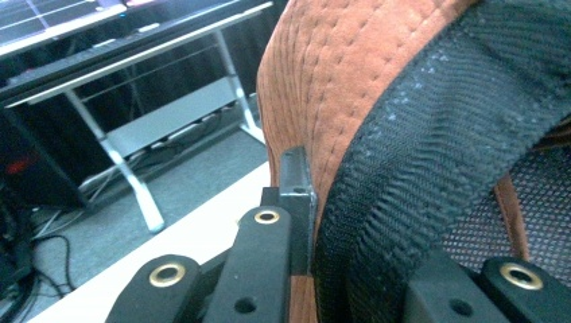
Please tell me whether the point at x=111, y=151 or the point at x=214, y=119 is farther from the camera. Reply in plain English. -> the point at x=214, y=119
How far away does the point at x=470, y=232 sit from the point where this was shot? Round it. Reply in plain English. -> 0.1 m, roughly.
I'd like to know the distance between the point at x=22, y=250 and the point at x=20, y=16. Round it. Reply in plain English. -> The distance is about 1.0 m.
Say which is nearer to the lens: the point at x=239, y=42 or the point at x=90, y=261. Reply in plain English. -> Pretty sure it's the point at x=90, y=261.
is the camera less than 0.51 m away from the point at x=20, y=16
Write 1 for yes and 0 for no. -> 0
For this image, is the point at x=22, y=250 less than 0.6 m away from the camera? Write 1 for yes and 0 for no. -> 0
